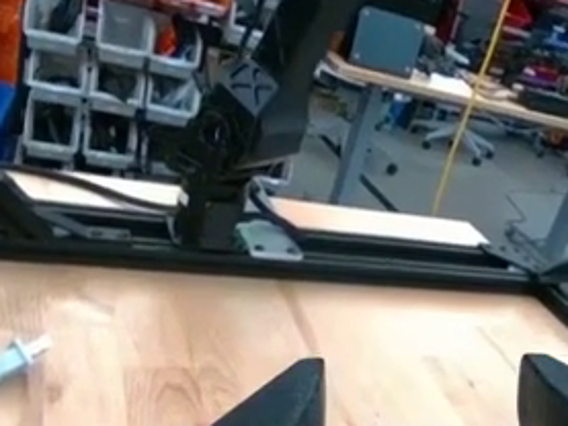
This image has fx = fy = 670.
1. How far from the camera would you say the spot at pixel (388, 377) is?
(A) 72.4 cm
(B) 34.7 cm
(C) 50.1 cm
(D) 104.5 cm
(C)
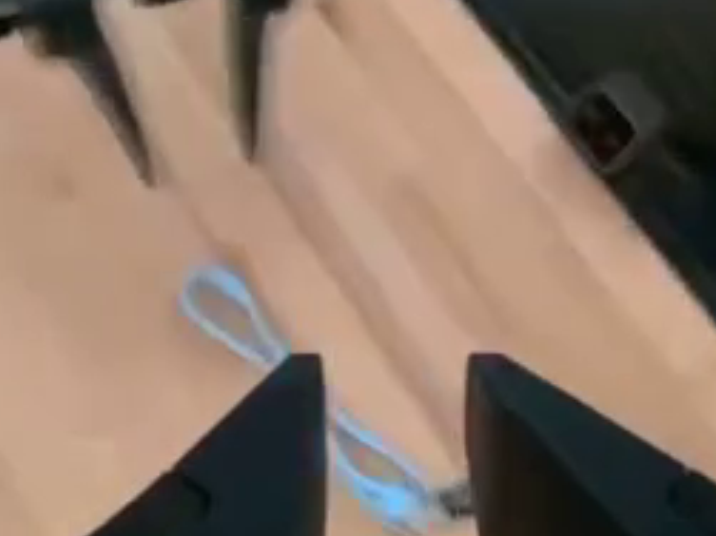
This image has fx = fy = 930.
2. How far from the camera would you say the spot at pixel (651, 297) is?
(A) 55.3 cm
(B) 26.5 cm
(A)
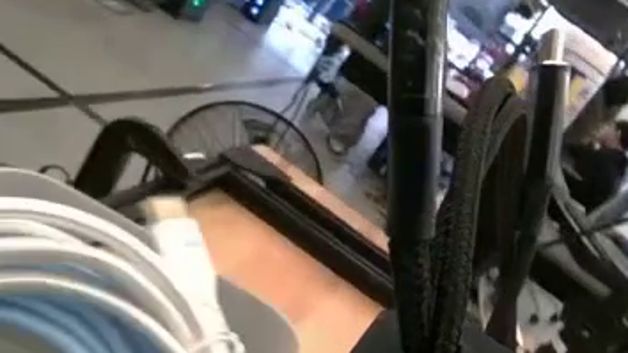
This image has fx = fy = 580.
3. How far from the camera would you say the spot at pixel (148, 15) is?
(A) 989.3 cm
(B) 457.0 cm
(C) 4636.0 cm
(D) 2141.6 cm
(B)
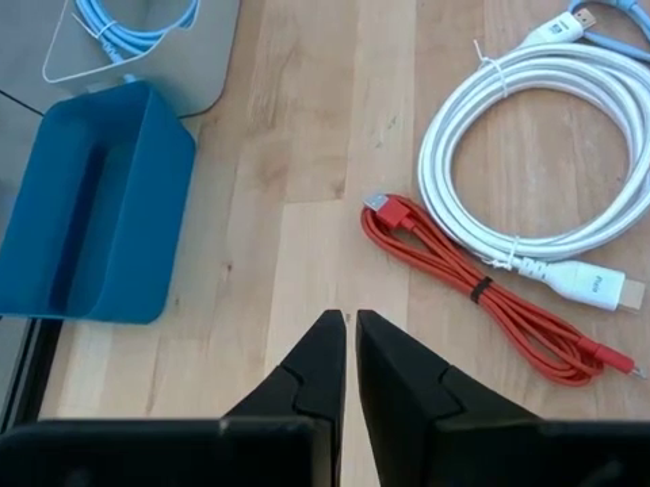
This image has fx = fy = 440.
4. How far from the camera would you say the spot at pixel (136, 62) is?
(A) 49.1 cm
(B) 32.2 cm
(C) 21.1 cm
(B)
